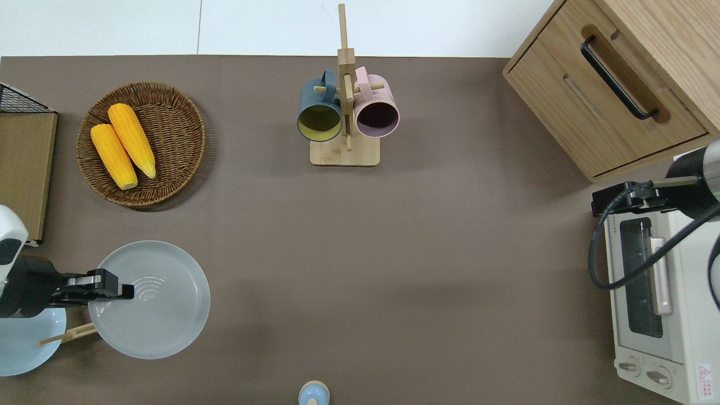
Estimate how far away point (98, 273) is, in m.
0.502
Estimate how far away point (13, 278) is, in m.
0.436
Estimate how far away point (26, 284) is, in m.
0.444
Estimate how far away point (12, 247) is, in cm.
41.4
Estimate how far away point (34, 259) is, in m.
0.468
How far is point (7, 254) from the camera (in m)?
0.413
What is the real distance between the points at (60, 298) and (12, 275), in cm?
7.1
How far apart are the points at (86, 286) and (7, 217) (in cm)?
13.4
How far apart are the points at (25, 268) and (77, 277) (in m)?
0.058
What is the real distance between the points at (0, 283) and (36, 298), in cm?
4.6
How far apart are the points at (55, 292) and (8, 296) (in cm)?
5.4
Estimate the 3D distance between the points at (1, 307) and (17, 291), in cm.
2.2
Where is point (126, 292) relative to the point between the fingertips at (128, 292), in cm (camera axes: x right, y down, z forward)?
1.0, -0.5, -2.0
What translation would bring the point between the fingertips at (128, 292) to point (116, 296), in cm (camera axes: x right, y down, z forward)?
0.0, -0.2, -2.9
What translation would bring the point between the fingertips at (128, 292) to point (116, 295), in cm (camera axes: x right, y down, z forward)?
0.0, -0.3, -2.9
